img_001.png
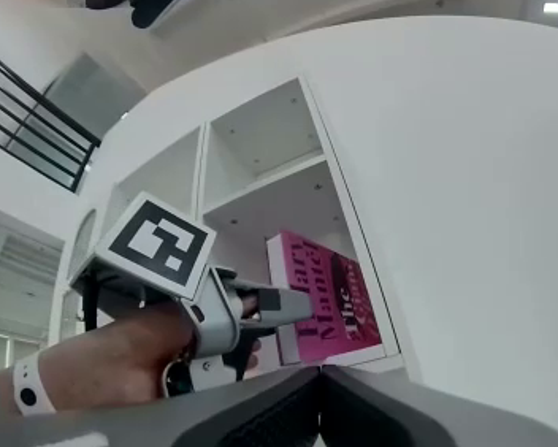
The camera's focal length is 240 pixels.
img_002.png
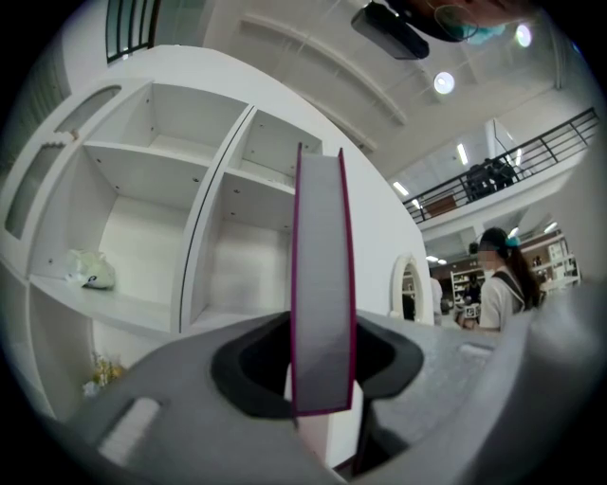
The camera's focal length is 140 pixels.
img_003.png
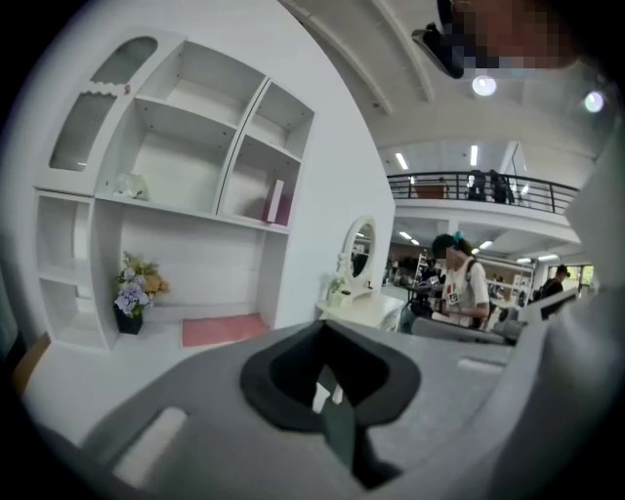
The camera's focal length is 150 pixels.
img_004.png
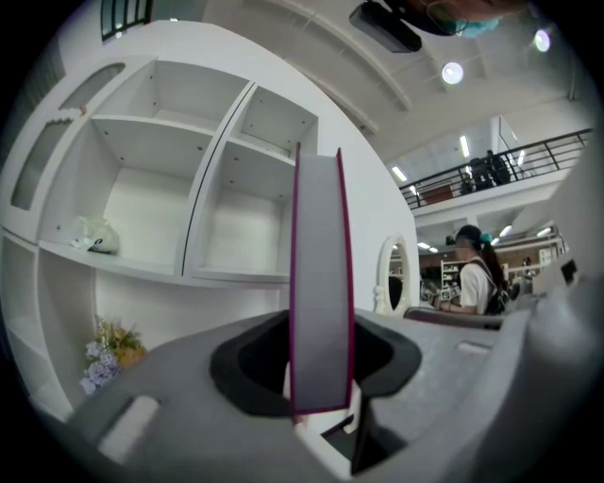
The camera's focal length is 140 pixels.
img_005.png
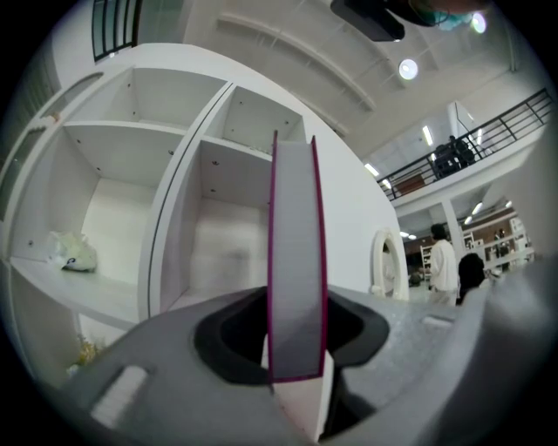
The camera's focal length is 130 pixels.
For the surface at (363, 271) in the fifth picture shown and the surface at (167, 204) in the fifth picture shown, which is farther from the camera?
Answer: surface at (363, 271) in the fifth picture shown
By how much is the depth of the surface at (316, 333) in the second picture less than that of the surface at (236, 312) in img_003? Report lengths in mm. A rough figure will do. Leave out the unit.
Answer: 652
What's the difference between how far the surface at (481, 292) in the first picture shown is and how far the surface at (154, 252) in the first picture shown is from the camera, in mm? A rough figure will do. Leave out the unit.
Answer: 207
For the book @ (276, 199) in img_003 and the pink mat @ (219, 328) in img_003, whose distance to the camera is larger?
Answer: pink mat
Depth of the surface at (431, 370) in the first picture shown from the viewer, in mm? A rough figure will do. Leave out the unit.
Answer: 338
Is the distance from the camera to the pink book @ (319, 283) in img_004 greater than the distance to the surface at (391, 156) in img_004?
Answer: No
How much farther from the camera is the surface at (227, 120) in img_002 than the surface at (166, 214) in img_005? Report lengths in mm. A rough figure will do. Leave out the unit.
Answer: 223
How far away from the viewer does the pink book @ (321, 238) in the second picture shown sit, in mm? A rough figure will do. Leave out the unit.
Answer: 88
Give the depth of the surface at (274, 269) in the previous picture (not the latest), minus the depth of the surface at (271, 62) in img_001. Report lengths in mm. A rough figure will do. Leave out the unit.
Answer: -636
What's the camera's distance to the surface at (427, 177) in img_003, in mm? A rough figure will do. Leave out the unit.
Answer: 2988
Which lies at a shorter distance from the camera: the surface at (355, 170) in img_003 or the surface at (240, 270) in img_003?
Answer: surface at (240, 270) in img_003
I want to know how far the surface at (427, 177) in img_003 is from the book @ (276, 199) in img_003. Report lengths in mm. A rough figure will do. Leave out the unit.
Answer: 4166
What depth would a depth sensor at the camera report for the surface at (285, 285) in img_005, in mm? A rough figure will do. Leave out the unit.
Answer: 78
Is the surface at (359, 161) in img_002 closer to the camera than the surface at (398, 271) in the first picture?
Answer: No
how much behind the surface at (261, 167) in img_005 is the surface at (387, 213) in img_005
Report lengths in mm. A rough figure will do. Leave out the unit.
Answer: 1063
